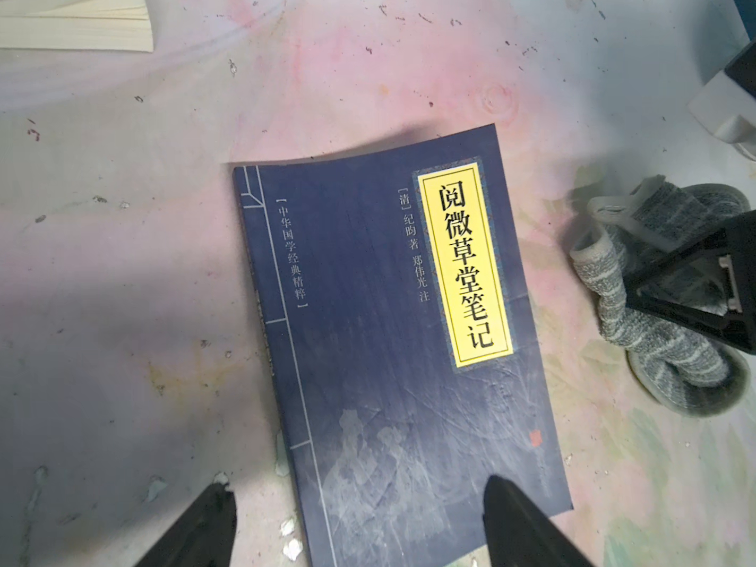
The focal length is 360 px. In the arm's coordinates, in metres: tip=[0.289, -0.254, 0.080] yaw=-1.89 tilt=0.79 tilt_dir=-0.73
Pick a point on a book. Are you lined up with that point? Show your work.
Book: pixel (400, 355)
Where the gripper would land if it went straight down: (304, 444)
Error right in the picture ≈ 0.043 m
Error up in the picture ≈ 0.034 m
Picture right, in the arm's axes = (cos(yaw), sin(yaw)) = (cos(-1.89), sin(-1.89)) = (-0.314, -0.949)
Picture up, in the arm's axes = (-sin(yaw), cos(yaw)) = (0.949, -0.314)
Move = error right · picture right + error up · picture up = 0.043 · (-0.314, -0.949) + 0.034 · (0.949, -0.314) = (0.019, -0.051) m
New position = tip + move = (0.289, -0.254) + (0.019, -0.051) = (0.308, -0.305) m
Length of the move = √(0.019² + (-0.051)²) = 0.054 m
Lined up (within 0.02 m)? 0.054 ≥ 0.02, so no
